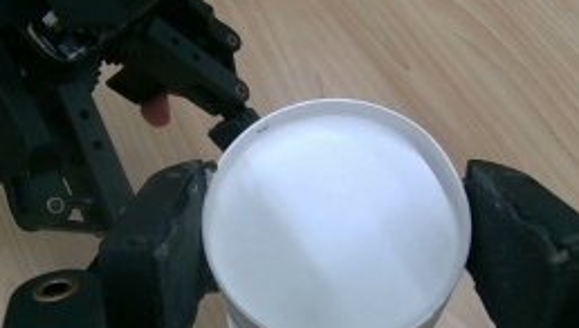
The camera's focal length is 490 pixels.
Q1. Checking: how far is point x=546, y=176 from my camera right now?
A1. About 292 millimetres.

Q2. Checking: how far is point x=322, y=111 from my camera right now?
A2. About 104 millimetres.

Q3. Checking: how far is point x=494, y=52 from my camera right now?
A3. About 336 millimetres.

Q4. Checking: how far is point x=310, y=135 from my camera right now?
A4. About 101 millimetres.

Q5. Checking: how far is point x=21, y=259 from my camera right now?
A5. About 286 millimetres.

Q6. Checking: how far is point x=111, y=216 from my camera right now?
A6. About 152 millimetres.

